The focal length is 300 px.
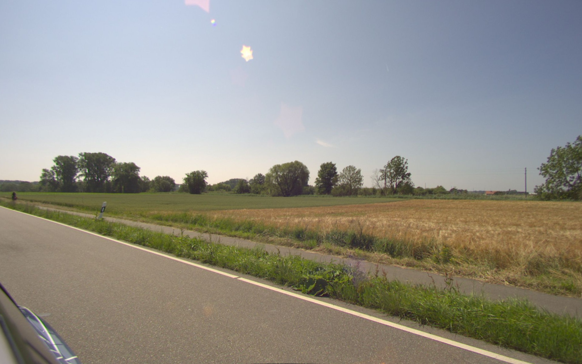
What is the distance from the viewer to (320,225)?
40.0ft

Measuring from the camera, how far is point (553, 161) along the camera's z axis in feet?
218

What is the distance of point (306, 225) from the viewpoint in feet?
39.5

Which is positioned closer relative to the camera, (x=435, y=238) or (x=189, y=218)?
(x=435, y=238)

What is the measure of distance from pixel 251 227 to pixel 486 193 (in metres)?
85.1

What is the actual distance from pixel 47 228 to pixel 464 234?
15.6 metres

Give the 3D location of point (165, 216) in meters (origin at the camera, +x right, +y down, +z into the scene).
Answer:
(-7.32, 2.07, 18.30)

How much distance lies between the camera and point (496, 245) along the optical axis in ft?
25.4

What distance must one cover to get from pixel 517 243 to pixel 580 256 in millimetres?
1294

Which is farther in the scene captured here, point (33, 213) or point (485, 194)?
point (485, 194)

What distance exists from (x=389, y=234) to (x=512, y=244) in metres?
3.14

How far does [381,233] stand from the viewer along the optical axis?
966cm

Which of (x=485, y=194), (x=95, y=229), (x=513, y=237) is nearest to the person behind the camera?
(x=513, y=237)

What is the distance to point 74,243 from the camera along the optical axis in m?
8.69

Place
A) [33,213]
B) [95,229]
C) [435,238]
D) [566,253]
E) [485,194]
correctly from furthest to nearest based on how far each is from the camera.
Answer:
[485,194], [33,213], [95,229], [435,238], [566,253]

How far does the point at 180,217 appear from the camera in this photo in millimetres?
16663

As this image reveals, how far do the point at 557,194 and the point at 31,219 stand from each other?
91.2 metres

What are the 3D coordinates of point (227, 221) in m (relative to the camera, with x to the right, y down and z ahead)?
(-2.78, 1.89, 14.32)

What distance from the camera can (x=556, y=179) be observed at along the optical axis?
65356mm

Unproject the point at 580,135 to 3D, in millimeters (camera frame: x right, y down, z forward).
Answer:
(61119, -9262, 62830)

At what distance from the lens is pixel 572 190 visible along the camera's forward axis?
6067cm

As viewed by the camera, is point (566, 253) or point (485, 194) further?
point (485, 194)

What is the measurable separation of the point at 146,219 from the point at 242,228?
8.66 metres
